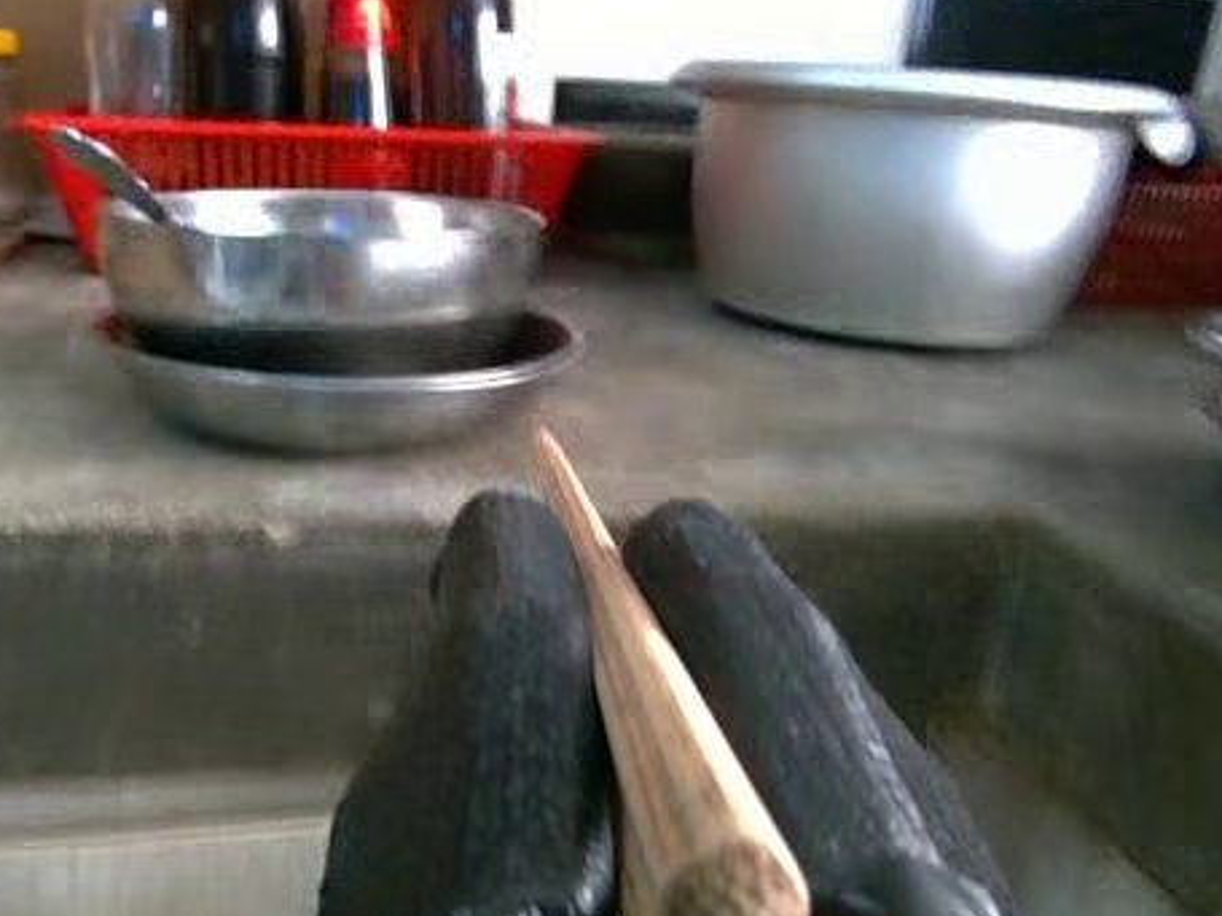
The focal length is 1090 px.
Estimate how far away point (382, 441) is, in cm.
31.8
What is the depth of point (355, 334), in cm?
31.7
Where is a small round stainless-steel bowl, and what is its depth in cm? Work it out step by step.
Location: (256, 406)
Edge pixels: (136, 386), (549, 381)
Apparent size = √((549 − 136)² + (386 − 381)²) = 413 px
Real size ≈ 12.3 cm
Distance = focal length × real size / apparent size = 1090 × 12.3 / 413 = 32.5 cm
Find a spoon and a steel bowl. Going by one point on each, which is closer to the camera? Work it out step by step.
Spoon: pixel (87, 151), depth ≈ 28.1 cm
Steel bowl: pixel (296, 283), depth ≈ 30.9 cm
Compare the depths: 28.1 < 30.9
Answer: spoon
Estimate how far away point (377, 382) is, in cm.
29.8
